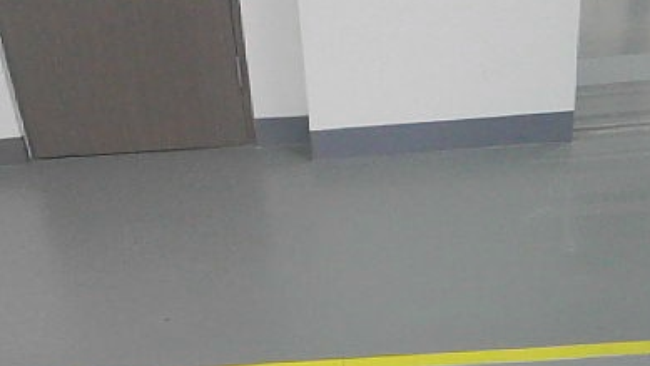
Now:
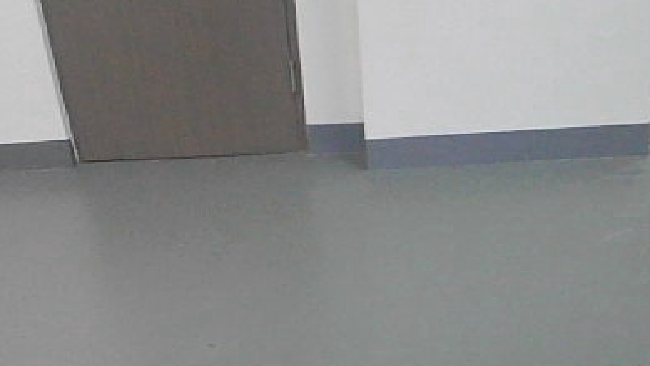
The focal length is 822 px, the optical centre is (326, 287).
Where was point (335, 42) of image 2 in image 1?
[279, 39]
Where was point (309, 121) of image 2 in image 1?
[257, 115]
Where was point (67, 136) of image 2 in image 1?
[21, 133]
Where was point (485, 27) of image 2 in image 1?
[418, 23]
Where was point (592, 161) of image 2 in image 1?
[521, 147]
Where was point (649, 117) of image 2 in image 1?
[572, 106]
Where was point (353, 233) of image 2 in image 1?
[300, 216]
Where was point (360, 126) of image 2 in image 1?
[305, 118]
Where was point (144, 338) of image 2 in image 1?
[104, 315]
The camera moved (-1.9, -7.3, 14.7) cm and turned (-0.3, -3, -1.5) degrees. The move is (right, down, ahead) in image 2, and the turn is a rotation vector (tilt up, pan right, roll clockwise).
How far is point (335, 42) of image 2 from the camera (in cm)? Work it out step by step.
Same point in image 1: (279, 39)
Lens distortion: small
With the camera's turn undone = (279, 39) rotated by (0.3, 3, 1.5) degrees = (329, 34)
Shift in y = 34 − 42 = -8 px, too small to triangulate
Estimated depth ≈ 283.4 cm
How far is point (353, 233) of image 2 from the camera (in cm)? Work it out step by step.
Same point in image 1: (300, 216)
Lens distortion: small
With the camera's turn undone = (300, 216) rotated by (0.3, 3, 1.5) degrees = (345, 212)
Shift in y = 212 − 233 = -21 px
Pixels from centre = 212 − 287 = -75 px
Depth = (focal length × move down − pixels from centre × move ahead) ÷ shift = (822 × (-7.3) − (-75) × 14.7) ÷ (-21) = (-6000.6 − (-1102.5)) ÷ (-21) = -4898.1 ÷ (-21) = 233.2 cm
